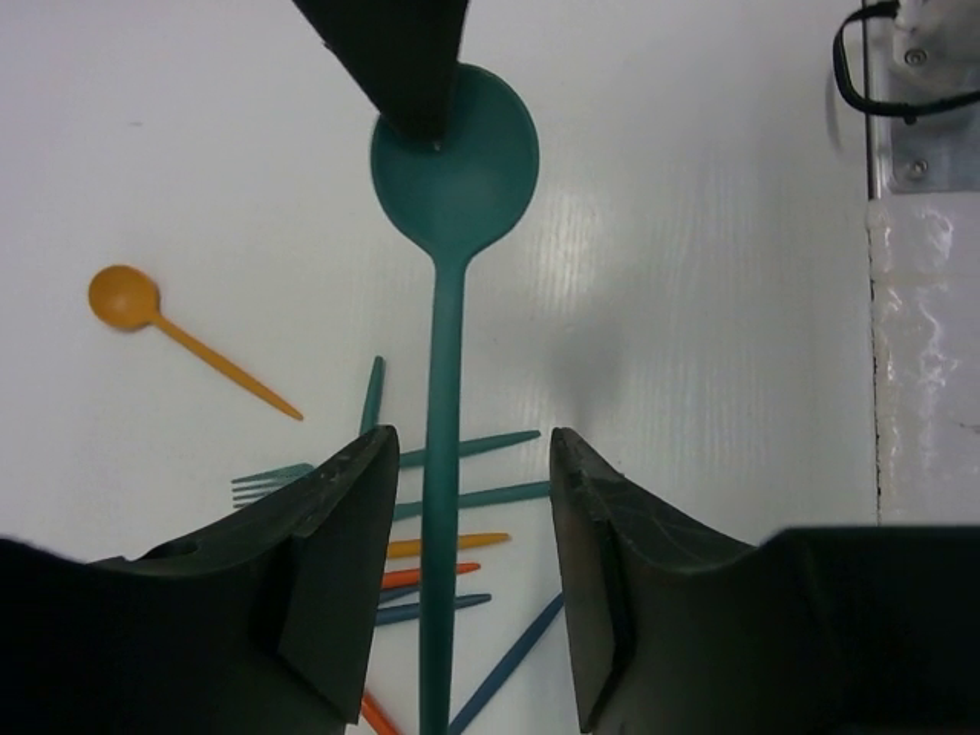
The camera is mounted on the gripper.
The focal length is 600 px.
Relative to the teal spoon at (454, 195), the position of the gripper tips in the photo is lower.
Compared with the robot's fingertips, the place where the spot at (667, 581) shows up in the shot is lower.
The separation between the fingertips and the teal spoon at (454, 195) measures 6.1 centimetres.
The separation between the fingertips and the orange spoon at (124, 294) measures 35.2 centimetres.
